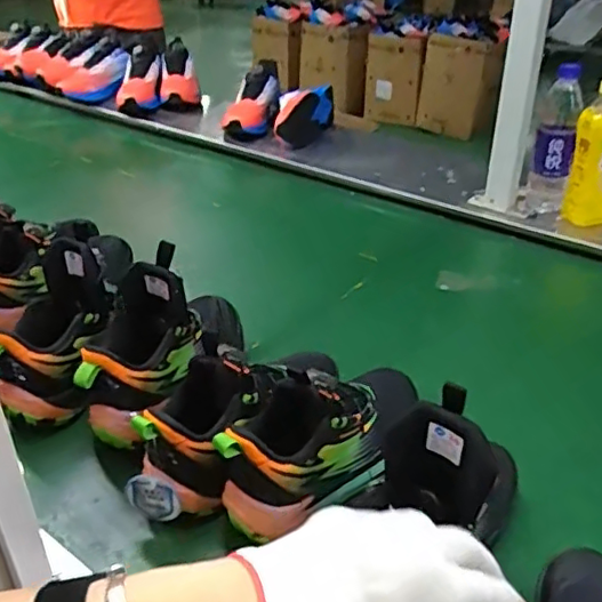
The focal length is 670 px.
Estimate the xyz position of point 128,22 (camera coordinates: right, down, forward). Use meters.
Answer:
(-0.510, -0.824, 1.973)

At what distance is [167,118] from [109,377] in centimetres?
105.7

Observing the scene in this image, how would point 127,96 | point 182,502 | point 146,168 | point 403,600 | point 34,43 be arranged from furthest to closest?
point 34,43
point 127,96
point 146,168
point 182,502
point 403,600

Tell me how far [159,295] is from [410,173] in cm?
67.7

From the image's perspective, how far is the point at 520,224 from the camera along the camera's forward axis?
1077mm

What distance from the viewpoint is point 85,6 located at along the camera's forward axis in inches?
73.44

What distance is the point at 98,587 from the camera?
0.289m

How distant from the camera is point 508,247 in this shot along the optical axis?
106.0 centimetres

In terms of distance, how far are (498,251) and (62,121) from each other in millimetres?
1073

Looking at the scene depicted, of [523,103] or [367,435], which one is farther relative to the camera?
[523,103]

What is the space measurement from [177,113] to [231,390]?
3.679ft

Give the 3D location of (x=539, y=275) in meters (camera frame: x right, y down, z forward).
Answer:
(0.358, -0.038, 0.998)

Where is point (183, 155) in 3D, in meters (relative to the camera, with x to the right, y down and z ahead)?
(-0.248, -0.306, 1.408)

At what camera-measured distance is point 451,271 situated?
976mm

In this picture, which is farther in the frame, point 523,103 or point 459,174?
point 459,174

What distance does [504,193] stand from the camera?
1.072 meters

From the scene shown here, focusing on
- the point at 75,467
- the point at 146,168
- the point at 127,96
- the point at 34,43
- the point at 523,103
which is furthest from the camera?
the point at 34,43

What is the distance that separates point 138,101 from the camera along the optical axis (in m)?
1.524

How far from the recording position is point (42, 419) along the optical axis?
675 mm

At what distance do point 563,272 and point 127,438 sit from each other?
699 millimetres

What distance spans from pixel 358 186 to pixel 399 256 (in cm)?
22.8

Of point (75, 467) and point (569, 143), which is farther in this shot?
point (569, 143)

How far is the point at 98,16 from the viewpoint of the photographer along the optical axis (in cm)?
191.3
